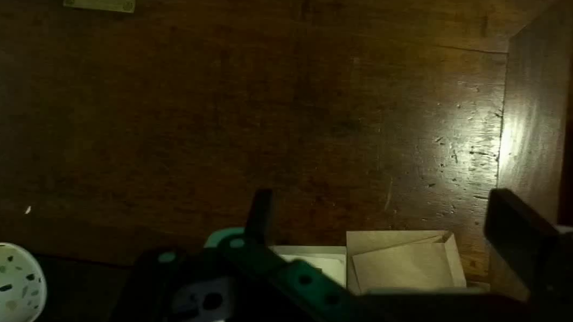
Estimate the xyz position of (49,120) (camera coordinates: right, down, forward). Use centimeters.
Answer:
(-24.9, -4.2, 43.1)

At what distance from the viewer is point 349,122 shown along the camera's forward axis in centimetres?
40.0

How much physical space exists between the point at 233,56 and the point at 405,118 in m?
0.189

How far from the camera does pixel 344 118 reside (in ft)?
1.314

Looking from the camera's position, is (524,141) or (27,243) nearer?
(524,141)

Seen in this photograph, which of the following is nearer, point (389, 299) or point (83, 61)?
point (389, 299)

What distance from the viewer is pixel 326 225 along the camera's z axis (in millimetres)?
398

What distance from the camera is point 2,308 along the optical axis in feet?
1.214

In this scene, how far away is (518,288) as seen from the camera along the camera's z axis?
37.2 centimetres

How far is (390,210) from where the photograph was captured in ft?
1.286

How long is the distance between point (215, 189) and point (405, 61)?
0.773 feet

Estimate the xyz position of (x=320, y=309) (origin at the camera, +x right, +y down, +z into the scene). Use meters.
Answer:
(0.007, 0.031, 0.083)

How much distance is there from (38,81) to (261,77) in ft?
0.780

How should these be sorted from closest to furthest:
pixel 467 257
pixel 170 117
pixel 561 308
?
1. pixel 561 308
2. pixel 467 257
3. pixel 170 117

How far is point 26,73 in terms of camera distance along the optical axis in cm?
43.6

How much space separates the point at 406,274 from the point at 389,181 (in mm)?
92

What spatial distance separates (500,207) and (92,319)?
42.8 cm

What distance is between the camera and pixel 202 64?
41.7 cm

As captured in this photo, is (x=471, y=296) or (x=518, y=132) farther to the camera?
(x=518, y=132)

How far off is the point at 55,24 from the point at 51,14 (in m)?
0.012

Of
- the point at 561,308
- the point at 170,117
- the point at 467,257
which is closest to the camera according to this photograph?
the point at 561,308

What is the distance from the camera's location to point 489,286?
378mm

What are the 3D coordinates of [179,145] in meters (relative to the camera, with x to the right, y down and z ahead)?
(-0.110, -0.016, 0.416)
